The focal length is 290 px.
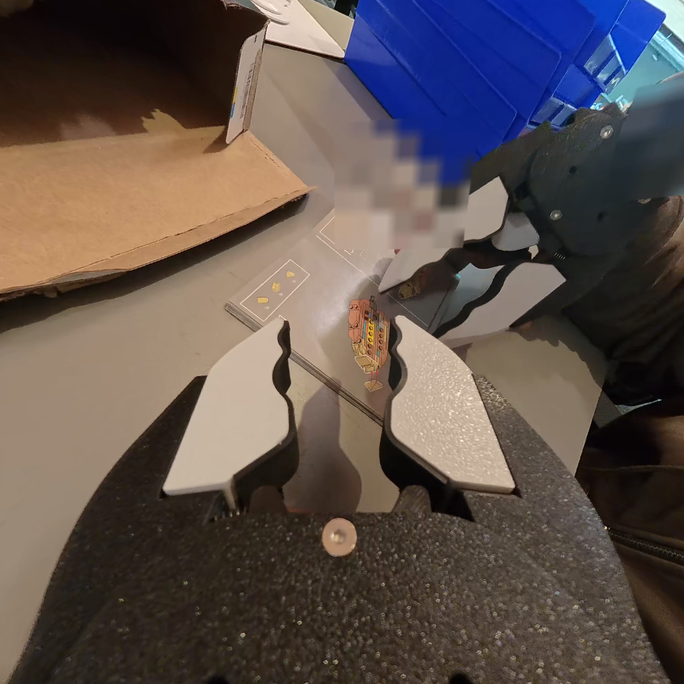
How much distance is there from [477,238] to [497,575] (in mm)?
172

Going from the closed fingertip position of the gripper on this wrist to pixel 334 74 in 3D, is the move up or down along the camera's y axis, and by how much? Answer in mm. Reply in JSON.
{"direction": "up", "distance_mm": 358}

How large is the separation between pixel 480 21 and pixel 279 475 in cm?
46.8

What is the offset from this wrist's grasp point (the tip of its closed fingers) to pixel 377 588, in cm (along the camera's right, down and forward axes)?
(0.6, 4.7, -10.0)

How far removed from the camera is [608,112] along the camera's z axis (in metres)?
0.146

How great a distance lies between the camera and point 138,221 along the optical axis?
163 millimetres

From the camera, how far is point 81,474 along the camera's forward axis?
108mm

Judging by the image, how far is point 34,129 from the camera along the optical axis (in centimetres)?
15.9

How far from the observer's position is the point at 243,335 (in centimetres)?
16.3

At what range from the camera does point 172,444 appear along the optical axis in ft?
0.231

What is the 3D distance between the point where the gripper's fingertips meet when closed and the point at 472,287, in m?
0.212

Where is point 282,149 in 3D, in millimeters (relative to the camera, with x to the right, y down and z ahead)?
(-54, -175, 262)

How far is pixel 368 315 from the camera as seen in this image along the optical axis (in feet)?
0.695

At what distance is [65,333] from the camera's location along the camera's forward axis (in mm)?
126

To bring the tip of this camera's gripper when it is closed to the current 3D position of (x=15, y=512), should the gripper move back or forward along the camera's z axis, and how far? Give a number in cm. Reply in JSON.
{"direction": "back", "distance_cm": 4.7}

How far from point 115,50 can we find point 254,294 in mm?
225

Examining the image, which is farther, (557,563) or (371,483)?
(371,483)

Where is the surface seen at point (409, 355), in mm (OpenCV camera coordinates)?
(24, 5, 101)

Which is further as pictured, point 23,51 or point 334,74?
point 334,74

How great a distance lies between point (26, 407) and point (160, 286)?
0.074m

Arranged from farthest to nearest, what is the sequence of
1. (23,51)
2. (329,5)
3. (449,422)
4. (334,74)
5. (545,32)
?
(329,5) > (334,74) > (545,32) > (23,51) > (449,422)

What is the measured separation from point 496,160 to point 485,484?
17.5 cm

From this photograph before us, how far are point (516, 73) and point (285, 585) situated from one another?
1.479 feet

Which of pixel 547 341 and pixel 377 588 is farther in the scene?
pixel 547 341

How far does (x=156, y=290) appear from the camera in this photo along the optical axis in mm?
152

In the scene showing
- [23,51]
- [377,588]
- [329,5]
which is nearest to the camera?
[377,588]

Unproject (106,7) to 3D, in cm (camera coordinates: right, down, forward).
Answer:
(-19.0, -27.0, 23.2)
